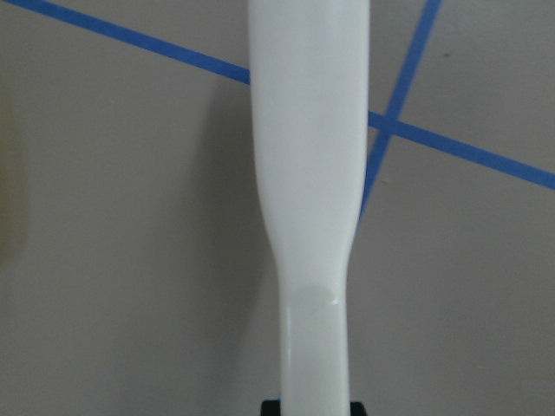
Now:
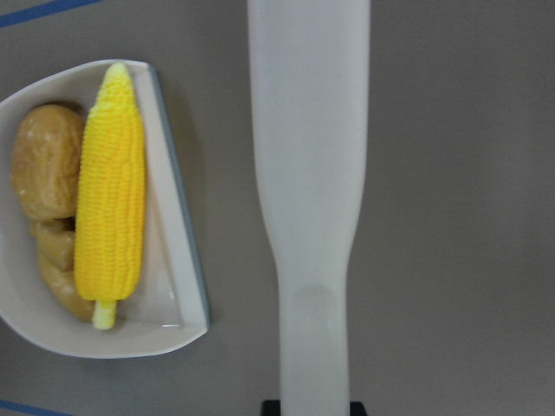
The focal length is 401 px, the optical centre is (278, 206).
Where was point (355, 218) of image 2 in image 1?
moved
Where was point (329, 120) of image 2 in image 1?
moved
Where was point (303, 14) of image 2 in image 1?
moved
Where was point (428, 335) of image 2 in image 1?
[11, 343]
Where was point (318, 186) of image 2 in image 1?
moved
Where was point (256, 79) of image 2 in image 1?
moved
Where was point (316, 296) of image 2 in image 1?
moved
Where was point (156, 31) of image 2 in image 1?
out of view
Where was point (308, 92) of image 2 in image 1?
moved
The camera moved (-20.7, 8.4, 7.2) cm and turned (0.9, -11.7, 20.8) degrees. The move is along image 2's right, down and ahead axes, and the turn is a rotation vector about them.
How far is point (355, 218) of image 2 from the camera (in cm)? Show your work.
In image 1: it moved, so can't triangulate
Estimated depth ≈ 12.5 cm
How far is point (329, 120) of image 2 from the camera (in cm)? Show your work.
In image 1: it moved, so can't triangulate
Estimated depth ≈ 11.7 cm
